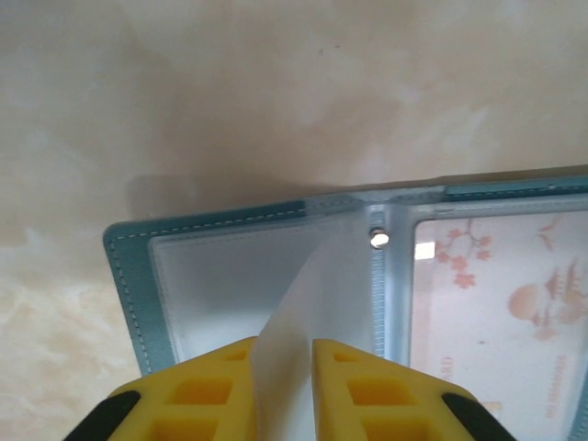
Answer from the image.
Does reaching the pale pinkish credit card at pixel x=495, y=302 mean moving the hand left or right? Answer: Right.
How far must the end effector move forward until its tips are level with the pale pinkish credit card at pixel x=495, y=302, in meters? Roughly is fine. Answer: Approx. 0.02 meters.
